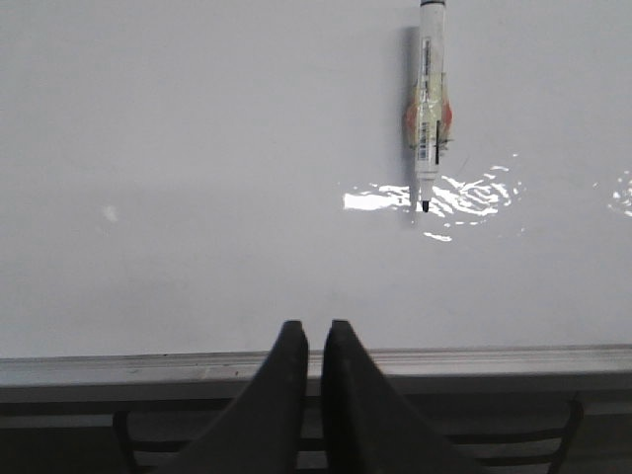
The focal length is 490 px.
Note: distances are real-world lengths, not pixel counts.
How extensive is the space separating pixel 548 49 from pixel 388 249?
16.9cm

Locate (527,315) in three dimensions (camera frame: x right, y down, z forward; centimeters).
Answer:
(14.2, 6.6, 33.0)

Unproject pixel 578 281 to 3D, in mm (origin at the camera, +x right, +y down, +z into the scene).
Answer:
(176, 43, 330)

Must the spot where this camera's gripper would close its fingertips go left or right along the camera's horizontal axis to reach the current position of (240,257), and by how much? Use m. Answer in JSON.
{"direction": "left", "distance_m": 0.051}

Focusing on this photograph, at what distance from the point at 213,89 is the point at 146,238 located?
108mm

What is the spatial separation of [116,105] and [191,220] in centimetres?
8.9

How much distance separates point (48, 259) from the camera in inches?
12.67

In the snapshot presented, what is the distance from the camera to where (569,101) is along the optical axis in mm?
327

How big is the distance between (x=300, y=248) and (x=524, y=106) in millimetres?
177

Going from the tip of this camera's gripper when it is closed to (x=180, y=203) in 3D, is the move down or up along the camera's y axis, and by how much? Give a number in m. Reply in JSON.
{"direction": "up", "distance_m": 0.042}

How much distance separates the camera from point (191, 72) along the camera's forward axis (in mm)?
321

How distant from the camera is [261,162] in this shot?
1.061 ft

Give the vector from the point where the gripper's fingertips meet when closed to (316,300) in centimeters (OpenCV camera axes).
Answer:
(0.0, 2.3, 21.0)

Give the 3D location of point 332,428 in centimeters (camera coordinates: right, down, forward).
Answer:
(0.3, 3.9, 9.0)

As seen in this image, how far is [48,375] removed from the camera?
32.1 cm

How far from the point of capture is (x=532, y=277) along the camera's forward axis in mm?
329

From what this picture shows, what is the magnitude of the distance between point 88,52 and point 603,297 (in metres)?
0.38

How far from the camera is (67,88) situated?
319 mm

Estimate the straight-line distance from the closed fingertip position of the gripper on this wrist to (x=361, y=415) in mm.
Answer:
41

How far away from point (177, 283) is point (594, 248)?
0.919 feet

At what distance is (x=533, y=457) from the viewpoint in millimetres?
451

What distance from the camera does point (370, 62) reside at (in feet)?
1.06
